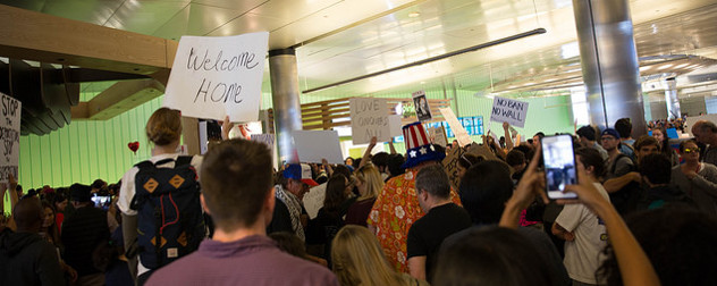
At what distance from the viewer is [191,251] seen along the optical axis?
2514 millimetres

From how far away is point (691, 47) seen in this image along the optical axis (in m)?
20.2

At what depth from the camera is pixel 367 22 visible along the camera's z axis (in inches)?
426

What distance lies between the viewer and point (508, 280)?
1.13 metres

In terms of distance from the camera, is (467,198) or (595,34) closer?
(467,198)

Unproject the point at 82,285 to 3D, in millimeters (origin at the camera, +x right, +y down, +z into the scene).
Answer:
(-2411, 1242, 4457)

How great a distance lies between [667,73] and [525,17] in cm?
1202

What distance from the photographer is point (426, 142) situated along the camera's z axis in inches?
167

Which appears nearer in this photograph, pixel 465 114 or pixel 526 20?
pixel 526 20

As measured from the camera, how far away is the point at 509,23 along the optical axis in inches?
505

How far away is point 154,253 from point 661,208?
2.12 meters

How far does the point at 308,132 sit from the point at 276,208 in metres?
2.69

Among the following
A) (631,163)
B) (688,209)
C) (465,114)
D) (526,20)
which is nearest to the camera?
(688,209)

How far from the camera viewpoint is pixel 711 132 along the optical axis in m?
5.48

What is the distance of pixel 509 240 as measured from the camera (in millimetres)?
1205

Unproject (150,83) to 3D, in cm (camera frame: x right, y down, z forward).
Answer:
(-352, -101, 863)

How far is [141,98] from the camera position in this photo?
978 centimetres

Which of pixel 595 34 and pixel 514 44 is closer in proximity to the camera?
pixel 595 34

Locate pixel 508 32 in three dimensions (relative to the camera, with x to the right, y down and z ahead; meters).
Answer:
(4.10, -3.02, 13.93)

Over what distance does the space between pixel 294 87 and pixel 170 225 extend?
34.4ft

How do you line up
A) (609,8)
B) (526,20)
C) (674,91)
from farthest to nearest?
1. (674,91)
2. (526,20)
3. (609,8)

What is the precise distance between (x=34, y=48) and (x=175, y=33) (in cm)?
593

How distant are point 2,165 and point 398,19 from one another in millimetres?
8567
